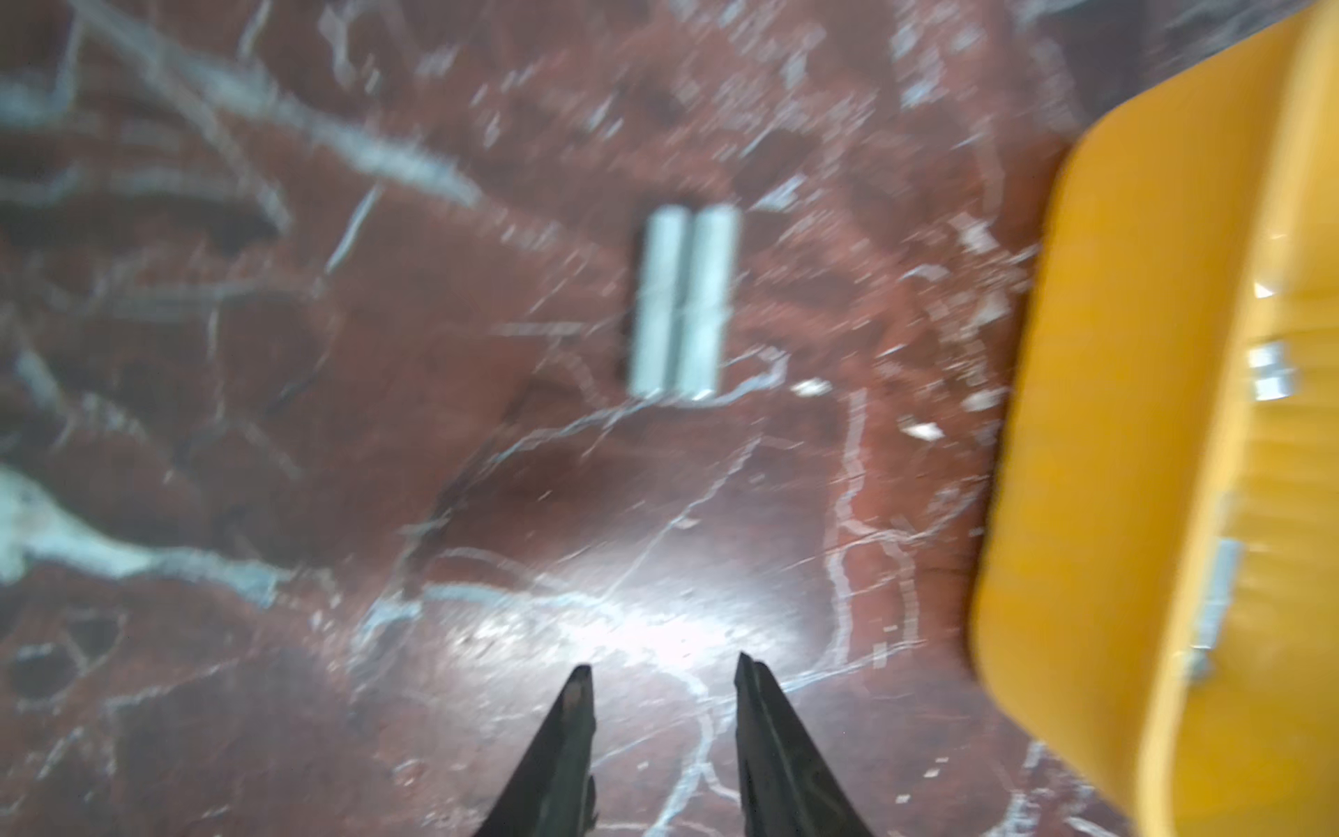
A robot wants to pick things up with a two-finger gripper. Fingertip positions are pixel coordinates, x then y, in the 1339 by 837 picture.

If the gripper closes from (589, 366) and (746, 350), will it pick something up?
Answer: Yes

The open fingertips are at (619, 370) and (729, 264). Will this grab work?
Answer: No

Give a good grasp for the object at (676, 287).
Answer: [[637, 443], [721, 172]]

